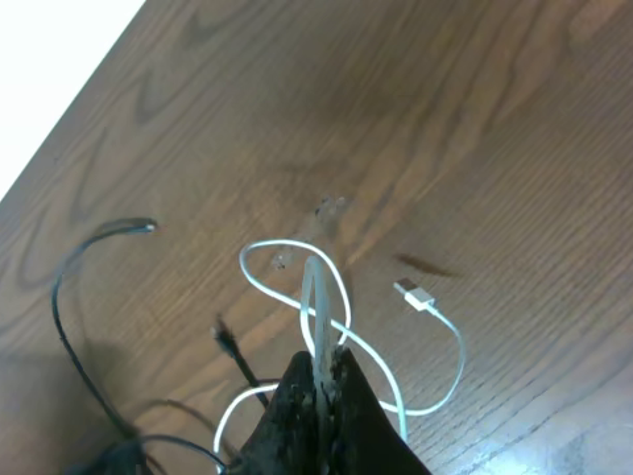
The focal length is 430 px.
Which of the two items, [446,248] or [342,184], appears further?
[342,184]

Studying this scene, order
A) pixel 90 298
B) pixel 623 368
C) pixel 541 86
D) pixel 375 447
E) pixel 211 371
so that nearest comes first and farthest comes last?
pixel 375 447 → pixel 623 368 → pixel 541 86 → pixel 211 371 → pixel 90 298

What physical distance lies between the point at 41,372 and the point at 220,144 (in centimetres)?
31.9

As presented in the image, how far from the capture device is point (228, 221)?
1.240ft

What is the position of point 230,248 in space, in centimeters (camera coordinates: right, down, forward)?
(-7.6, 1.0, 37.6)

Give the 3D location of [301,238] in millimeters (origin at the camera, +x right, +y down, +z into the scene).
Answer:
(-12, 1, 351)

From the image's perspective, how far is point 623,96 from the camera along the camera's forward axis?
0.273 m

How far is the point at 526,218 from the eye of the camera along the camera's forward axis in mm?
290

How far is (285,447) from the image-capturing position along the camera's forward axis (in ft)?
0.202

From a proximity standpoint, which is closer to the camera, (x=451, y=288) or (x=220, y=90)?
(x=451, y=288)

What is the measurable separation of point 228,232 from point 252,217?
0.027m

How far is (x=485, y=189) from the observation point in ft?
0.985

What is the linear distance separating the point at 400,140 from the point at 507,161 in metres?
0.077

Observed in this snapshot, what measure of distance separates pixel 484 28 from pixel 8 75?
17.01 inches

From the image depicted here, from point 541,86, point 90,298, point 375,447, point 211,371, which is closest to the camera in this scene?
point 375,447

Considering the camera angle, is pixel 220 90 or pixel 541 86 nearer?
pixel 541 86

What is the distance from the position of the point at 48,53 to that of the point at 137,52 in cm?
8.4

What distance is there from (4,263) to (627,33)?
2.051 ft

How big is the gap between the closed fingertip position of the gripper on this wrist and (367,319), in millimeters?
236

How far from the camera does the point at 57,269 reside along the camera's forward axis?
17.95 inches

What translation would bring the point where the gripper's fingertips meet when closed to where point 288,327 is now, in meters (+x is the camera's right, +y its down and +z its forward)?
(-0.022, 0.040, 0.255)

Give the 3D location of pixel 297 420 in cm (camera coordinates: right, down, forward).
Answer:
(-0.3, 3.0, 7.0)

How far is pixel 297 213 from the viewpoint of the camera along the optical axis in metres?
0.354

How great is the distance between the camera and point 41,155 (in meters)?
0.480

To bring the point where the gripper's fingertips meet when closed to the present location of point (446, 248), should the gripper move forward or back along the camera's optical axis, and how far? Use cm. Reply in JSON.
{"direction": "forward", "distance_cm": 21.3}

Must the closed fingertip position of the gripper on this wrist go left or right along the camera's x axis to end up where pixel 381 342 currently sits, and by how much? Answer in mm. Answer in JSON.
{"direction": "right", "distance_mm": 50}

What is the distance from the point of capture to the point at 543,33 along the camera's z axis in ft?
0.960
